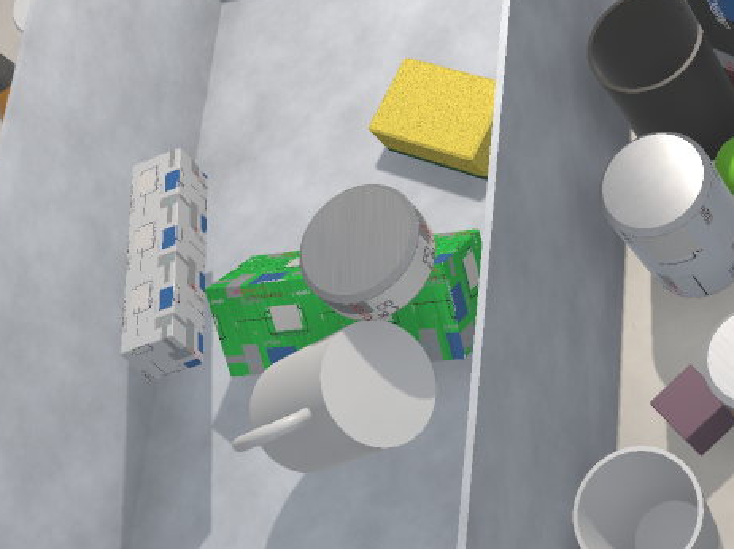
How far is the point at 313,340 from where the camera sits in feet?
3.33

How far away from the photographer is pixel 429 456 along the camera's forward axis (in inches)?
39.73

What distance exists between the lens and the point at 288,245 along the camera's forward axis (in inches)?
45.23

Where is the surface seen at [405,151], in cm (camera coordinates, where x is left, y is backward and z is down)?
(-3.1, -111.3, -9.7)

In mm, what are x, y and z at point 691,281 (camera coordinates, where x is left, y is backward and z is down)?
(-215, -931, 5)

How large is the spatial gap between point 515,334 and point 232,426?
0.36 m

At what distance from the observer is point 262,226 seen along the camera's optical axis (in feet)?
3.84

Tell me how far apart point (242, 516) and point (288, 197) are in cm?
26.8

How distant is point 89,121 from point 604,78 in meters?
0.41

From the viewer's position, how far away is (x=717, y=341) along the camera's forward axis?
2.654 feet

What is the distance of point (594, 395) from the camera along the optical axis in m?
0.92

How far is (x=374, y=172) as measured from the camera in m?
1.14

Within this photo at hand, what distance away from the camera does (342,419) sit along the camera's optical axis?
2.887 ft
